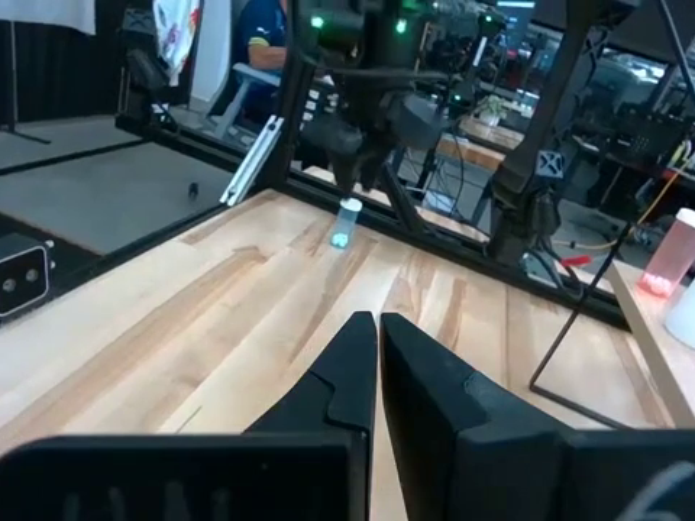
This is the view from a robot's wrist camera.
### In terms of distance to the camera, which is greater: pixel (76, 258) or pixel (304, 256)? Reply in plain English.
Comparing how far pixel (76, 258) and pixel (304, 256) are from the camera, the farther is pixel (76, 258).

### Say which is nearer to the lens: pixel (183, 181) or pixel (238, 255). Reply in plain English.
Pixel (183, 181) and pixel (238, 255) differ in depth, and the closer of them is pixel (238, 255).

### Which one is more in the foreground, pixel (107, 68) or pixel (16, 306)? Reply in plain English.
Of pixel (16, 306) and pixel (107, 68), the one nearer the lens is pixel (16, 306).

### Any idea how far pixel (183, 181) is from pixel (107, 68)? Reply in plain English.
As the crow flies, pixel (183, 181) to pixel (107, 68) is 118.2 centimetres.

